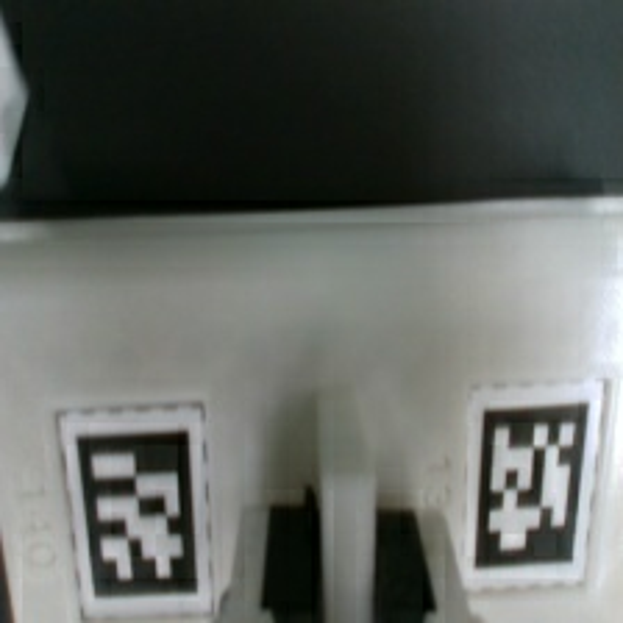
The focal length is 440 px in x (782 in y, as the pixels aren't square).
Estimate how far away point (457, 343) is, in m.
0.080
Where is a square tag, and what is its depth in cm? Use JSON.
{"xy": [137, 482], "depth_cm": 8.2}
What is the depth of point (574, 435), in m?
0.084
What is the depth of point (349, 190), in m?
0.102
